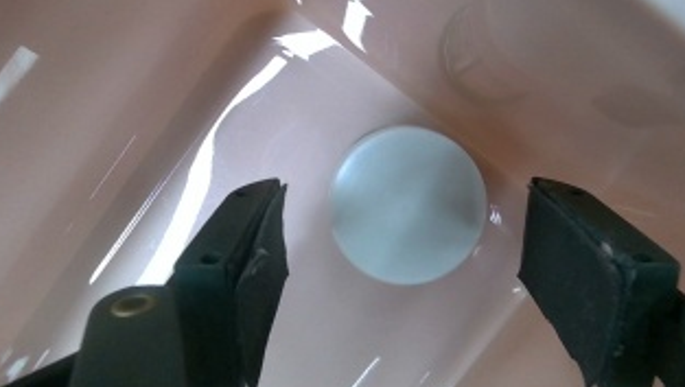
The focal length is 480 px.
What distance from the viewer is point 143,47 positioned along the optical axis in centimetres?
16.4

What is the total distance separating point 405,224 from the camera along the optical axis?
16.6 cm

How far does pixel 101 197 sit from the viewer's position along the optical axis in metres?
0.173

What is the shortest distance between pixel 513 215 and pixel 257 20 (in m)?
0.116

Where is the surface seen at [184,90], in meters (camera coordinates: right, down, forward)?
(-0.055, -0.036, 0.169)

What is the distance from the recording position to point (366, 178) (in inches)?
6.48

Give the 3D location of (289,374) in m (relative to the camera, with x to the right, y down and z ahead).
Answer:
(-0.020, 0.069, 0.183)

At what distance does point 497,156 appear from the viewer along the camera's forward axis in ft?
0.553

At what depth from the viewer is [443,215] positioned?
0.165m

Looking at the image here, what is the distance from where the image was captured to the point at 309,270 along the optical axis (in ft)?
0.583

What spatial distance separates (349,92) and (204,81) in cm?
5.1

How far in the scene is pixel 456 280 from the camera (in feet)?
0.585

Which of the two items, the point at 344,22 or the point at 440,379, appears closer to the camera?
the point at 344,22

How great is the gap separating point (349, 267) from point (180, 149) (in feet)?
0.245

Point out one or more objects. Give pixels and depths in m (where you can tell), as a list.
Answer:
- pale grey round disc (410, 206): 0.165 m
- pink box floor (114, 86)

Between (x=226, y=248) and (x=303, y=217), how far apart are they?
0.321 ft
